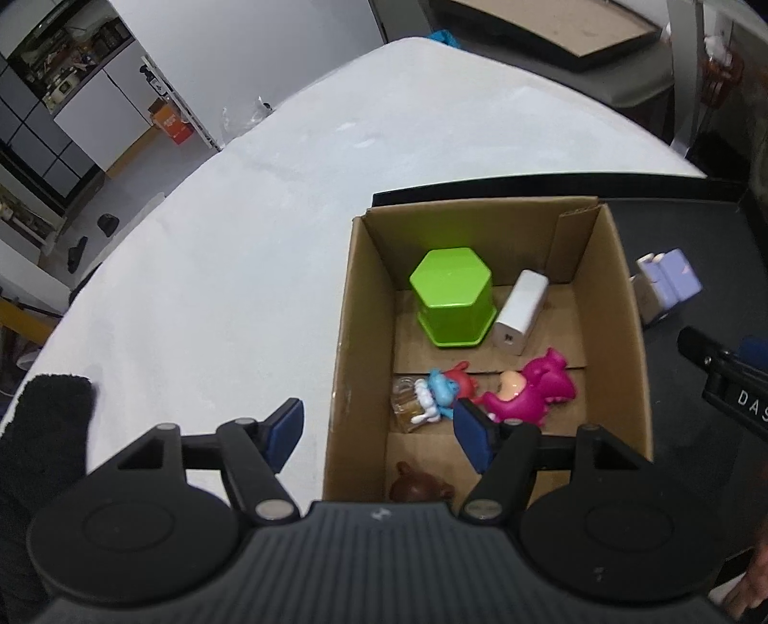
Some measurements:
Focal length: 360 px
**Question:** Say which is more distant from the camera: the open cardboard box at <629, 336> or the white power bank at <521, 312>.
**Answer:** The white power bank.

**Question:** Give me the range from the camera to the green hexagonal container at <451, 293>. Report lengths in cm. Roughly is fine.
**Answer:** Approx. 21 centimetres.

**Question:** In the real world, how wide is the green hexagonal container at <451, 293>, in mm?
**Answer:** Approx. 48 millimetres.

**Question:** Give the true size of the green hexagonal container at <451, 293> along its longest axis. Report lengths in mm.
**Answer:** Approx. 67 millimetres.

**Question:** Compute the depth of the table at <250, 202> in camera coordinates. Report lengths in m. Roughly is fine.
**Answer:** Approx. 0.42 metres.

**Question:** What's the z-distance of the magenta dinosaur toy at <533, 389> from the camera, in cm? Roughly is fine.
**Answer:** Approx. 20 centimetres.

